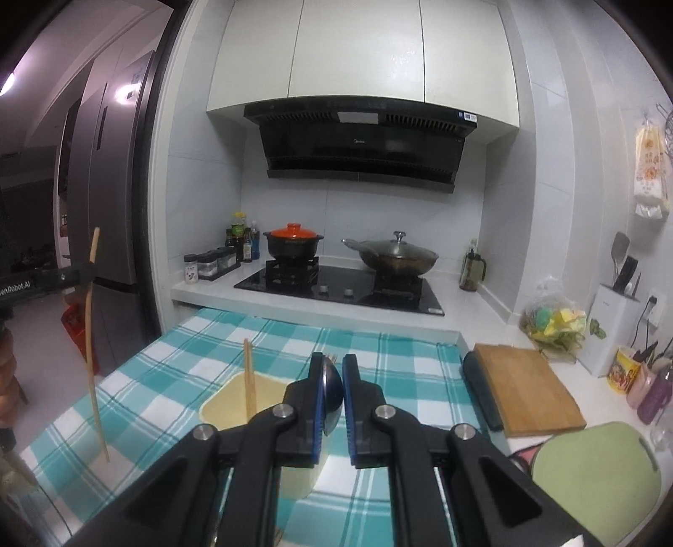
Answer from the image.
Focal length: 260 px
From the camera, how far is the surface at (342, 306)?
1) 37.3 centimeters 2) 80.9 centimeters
2
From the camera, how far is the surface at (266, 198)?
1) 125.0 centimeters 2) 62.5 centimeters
1
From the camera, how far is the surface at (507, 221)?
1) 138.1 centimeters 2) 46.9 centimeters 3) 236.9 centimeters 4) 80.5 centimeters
4
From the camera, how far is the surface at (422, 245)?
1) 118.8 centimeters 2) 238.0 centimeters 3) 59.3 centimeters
1
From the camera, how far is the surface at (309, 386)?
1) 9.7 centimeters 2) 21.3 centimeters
1
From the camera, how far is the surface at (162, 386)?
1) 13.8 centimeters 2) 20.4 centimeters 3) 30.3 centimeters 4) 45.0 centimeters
4
